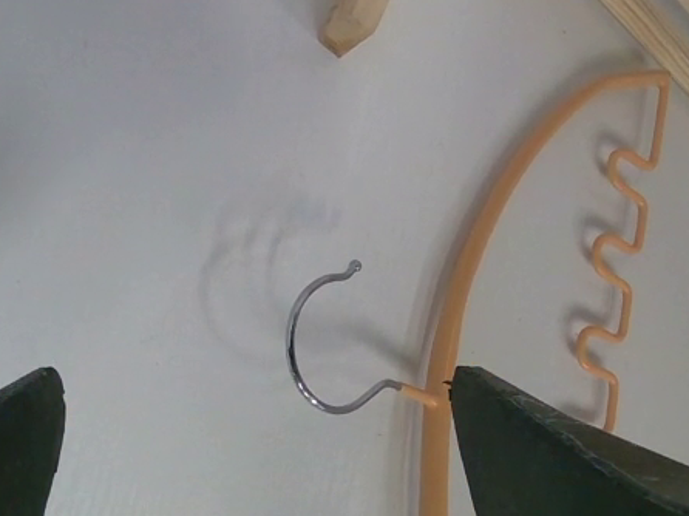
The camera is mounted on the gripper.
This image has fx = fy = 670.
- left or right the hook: Right
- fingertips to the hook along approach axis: 6 centimeters
